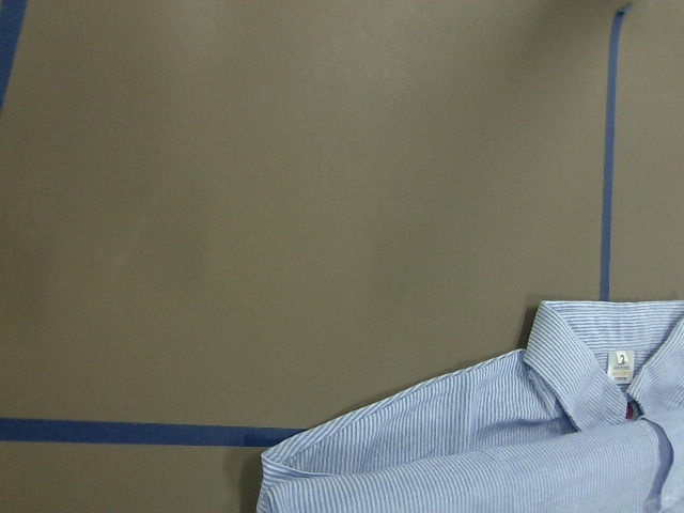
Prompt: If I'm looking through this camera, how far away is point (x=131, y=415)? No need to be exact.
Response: about 23 cm

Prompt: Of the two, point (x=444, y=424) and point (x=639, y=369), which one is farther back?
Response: point (x=639, y=369)

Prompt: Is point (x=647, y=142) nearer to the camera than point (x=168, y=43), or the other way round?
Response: point (x=168, y=43)

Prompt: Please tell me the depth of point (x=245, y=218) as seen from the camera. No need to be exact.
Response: about 26 cm

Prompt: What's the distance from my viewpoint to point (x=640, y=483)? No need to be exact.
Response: about 34 cm

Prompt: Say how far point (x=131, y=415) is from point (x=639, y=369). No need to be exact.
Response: about 35 cm

